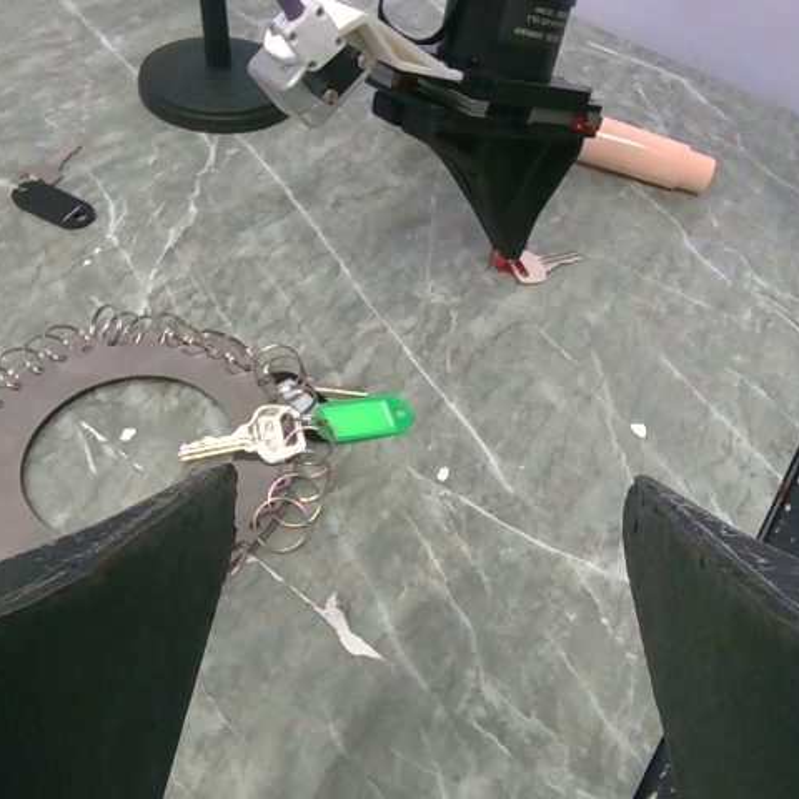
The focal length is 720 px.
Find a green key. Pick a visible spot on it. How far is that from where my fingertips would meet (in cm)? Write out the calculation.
Where the fingertips would meet: pixel (426, 488), depth ≈ 14.9 cm
Green key: pixel (372, 416), depth ≈ 34.0 cm
Ahead = object depth - fingertip depth = 34.0 - 14.9 = 19.1 cm
Right of the fingertips ≈ -3.3 cm
Down from the fingertips ≈ -1.1 cm
Distance = √(ahead² + right² + down²) = √(19.1² + (-3.3)² + (-1.1)²) = 19.4 cm
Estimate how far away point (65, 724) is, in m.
0.085
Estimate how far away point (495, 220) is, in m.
0.391
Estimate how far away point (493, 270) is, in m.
0.430
